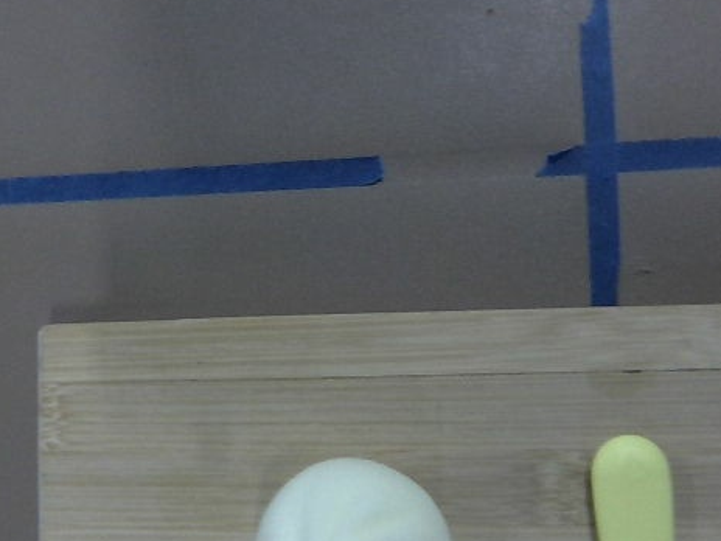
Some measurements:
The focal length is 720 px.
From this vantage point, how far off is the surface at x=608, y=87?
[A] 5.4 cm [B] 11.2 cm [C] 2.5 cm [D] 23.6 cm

D

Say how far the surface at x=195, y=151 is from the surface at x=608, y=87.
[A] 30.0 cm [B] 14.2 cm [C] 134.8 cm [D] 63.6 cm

B

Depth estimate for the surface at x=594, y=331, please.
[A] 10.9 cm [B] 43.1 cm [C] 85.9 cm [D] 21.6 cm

D

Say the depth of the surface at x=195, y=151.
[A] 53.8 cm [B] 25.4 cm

B

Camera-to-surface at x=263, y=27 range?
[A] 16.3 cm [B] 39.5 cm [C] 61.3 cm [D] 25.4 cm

D

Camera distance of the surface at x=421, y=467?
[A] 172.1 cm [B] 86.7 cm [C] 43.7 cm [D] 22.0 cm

D

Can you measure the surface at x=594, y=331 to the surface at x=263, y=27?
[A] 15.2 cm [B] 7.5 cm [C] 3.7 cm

A

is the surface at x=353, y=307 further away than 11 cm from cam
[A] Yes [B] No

A

